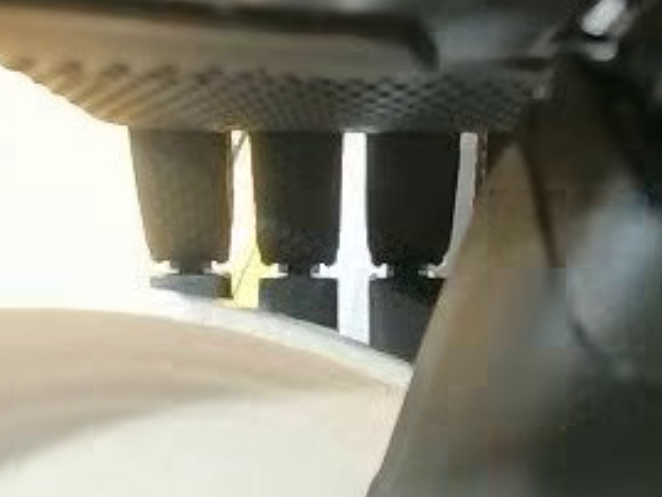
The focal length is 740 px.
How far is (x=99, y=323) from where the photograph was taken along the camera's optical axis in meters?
0.092

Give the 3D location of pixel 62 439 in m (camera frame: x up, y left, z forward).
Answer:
(-0.030, 0.042, 0.117)

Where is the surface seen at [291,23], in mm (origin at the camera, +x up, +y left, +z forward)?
(17, 3, 61)

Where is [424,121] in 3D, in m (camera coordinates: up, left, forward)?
(0.013, -0.010, 0.081)

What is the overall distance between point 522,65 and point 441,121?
0.017 m

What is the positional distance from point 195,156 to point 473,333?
0.213 feet

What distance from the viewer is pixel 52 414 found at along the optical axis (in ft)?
0.373

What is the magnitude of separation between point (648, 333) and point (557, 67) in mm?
22

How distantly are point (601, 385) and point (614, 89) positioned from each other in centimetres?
2.1

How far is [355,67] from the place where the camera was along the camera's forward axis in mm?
69

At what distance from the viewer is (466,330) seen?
61mm

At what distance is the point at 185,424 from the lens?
0.363ft

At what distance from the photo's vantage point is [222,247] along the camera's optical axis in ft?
0.403

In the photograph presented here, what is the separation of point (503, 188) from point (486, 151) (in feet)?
0.124

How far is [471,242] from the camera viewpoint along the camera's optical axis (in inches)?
2.49

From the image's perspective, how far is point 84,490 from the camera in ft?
0.396

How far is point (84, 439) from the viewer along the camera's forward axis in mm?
116
